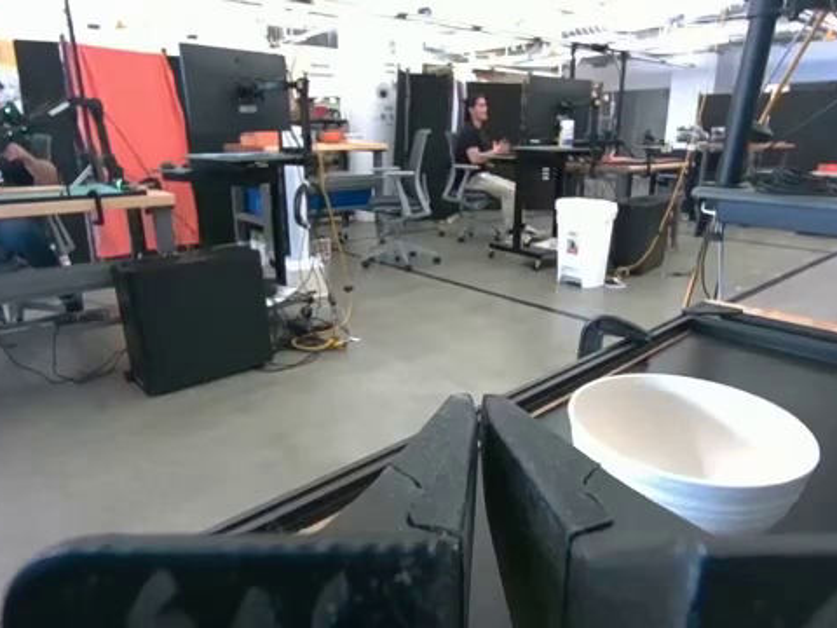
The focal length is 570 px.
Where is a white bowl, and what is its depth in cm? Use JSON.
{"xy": [698, 449], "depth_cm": 40.7}
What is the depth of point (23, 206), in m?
2.06
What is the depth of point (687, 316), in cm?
76.0
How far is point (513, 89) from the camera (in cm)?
505.0
